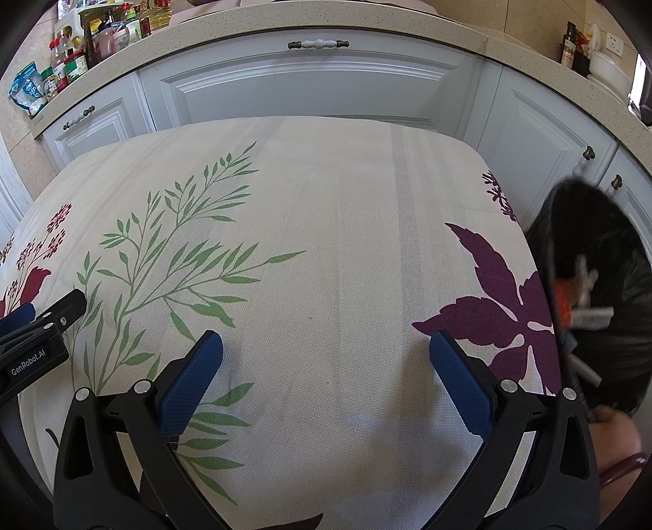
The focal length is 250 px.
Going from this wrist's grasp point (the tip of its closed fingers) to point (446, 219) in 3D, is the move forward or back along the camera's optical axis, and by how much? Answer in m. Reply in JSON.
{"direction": "forward", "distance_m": 0.029}

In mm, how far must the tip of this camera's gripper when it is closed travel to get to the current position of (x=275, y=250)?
54

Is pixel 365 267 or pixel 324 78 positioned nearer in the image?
pixel 365 267

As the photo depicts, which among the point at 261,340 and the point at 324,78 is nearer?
the point at 261,340

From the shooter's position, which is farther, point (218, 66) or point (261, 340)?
point (218, 66)

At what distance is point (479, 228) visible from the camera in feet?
0.507

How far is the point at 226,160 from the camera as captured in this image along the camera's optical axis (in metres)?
0.204

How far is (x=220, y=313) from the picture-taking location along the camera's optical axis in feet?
0.386

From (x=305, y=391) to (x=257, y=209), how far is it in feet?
0.385

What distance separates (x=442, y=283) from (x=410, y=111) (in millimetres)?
553

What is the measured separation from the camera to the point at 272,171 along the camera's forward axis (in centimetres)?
18.9

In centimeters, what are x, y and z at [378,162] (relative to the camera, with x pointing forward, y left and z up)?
(19.7, -4.3, 8.4)

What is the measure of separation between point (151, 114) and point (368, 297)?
2.002 ft

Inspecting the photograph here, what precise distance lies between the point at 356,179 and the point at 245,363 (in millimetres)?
145

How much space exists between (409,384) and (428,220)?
10.5 centimetres

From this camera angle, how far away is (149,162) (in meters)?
0.217

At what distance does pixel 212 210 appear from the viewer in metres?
0.163

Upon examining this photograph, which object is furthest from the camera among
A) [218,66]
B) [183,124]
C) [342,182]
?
[183,124]

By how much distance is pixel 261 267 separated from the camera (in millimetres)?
134

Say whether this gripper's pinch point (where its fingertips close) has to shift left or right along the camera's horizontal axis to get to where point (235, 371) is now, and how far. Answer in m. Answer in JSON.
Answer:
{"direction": "left", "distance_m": 0.042}

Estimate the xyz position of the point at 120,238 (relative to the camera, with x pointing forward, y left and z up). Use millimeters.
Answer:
(148, 163, 19)

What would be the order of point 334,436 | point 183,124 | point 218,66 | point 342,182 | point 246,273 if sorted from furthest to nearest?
point 183,124, point 218,66, point 342,182, point 246,273, point 334,436

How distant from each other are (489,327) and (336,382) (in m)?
0.086

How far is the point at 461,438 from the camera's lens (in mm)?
80

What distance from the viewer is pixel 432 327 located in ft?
0.373

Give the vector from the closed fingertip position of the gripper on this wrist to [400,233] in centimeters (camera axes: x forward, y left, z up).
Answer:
(2.0, -4.4, 5.4)

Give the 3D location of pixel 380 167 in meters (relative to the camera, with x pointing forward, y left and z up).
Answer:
(0.192, -0.044, 0.077)
